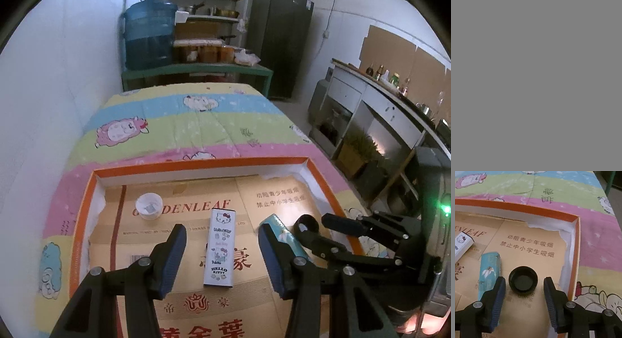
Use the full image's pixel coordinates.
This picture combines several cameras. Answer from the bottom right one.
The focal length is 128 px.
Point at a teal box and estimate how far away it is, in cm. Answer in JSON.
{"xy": [489, 270], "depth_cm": 13.3}
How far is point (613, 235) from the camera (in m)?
0.183
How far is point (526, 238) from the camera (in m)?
0.177
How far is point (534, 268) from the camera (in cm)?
14.9
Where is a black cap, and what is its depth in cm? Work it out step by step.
Position in the image: (523, 278)
Endpoints: (509, 273), (535, 286)
Apparent size = √((535 − 509)² + (286 − 273)²) = 29 px
Actual size ≈ 3.0 cm
Distance = focal length × actual size / apparent size = 128 × 3.0 / 29 = 13.2 cm
